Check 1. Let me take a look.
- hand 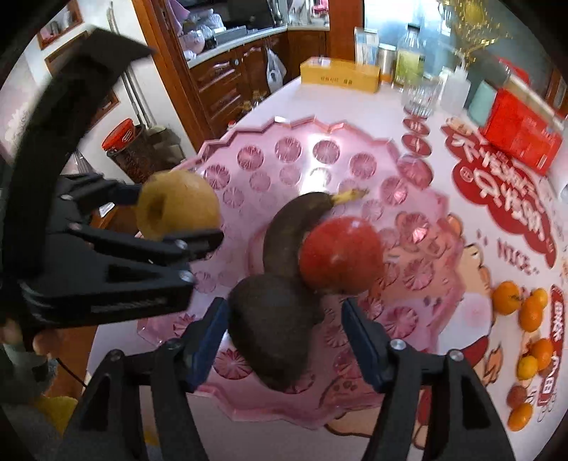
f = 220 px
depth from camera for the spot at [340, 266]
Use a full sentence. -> The range from the camera to the spot at [340, 266] is 14.0 cm.
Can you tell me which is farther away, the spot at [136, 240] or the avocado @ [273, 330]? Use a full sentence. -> Checking the spot at [136, 240] against the avocado @ [273, 330], the farther from the camera turns out to be the avocado @ [273, 330].
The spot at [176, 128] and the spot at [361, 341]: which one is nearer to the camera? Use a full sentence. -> Weighing the spot at [176, 128] against the spot at [361, 341] for camera distance, the nearer is the spot at [361, 341].
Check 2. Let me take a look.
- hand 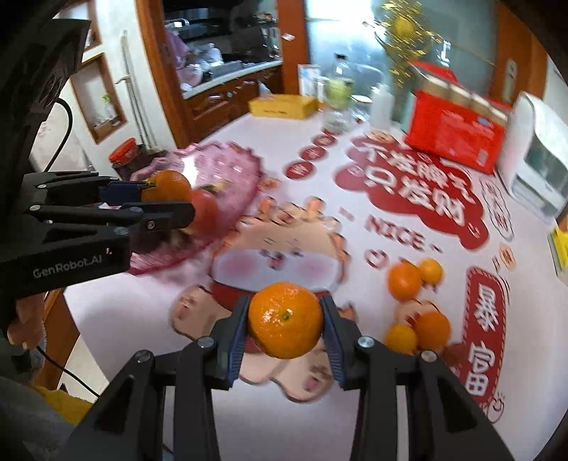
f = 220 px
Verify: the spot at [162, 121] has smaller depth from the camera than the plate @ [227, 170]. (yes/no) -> no
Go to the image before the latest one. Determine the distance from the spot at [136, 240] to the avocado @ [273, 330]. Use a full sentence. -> The estimated distance from the avocado @ [273, 330] to the spot at [136, 240] is 8.9 cm.
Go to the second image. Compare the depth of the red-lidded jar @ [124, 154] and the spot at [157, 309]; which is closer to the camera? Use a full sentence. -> Of the red-lidded jar @ [124, 154] and the spot at [157, 309], the one in front from the camera's view is the spot at [157, 309].
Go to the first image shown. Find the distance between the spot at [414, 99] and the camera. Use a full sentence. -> From where the picture was taken, the spot at [414, 99] is about 31.2 cm away.
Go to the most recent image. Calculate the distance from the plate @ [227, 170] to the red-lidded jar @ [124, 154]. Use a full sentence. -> From the plate @ [227, 170] to the red-lidded jar @ [124, 154] it is 108.0 cm.
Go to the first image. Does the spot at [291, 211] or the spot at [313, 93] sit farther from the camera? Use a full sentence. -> Of the spot at [291, 211] and the spot at [313, 93], the camera is farther from the spot at [313, 93].
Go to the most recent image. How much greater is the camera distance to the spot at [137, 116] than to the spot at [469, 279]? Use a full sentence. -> Relative to the camera, the spot at [137, 116] is deeper than the spot at [469, 279] by 73.6 cm.
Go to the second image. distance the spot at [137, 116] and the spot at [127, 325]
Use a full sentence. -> The actual distance between the spot at [137, 116] and the spot at [127, 325] is close to 138.1 cm.
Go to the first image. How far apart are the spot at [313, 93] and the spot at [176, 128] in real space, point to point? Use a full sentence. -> The Euclidean distance from the spot at [313, 93] to the spot at [176, 128] measures 96.4 cm.
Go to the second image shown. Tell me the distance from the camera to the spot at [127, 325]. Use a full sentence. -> From where the picture was taken, the spot at [127, 325] is about 22.9 cm away.
